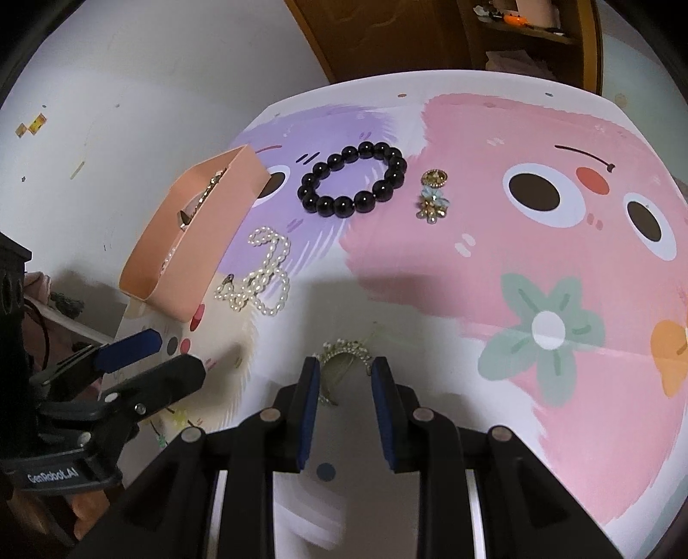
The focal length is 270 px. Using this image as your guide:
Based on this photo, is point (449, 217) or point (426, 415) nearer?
point (426, 415)

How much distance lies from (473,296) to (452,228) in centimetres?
4.8

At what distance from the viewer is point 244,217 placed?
0.771 feet

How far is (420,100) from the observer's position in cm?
24.2

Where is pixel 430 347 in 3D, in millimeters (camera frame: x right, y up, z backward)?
(43, -25, -125)

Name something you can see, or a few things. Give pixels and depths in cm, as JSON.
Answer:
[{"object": "cartoon-printed table mat", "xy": [494, 266], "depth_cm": 13.0}, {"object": "small silver pearl-studded hair clip", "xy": [345, 349], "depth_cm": 14.0}]

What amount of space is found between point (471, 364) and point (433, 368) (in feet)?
0.06

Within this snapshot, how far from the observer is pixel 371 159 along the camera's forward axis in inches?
8.25

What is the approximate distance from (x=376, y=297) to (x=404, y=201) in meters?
0.08

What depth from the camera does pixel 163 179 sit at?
652mm

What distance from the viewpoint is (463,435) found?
69 mm

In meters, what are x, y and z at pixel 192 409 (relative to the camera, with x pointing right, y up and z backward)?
(-0.113, -0.083, -0.158)

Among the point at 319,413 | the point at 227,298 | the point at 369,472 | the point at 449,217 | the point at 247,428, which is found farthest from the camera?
the point at 227,298

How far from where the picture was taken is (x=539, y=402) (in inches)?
3.62

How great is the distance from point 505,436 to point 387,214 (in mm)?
151

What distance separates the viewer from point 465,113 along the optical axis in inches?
8.06

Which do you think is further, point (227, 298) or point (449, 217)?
point (227, 298)

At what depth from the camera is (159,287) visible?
0.17 metres
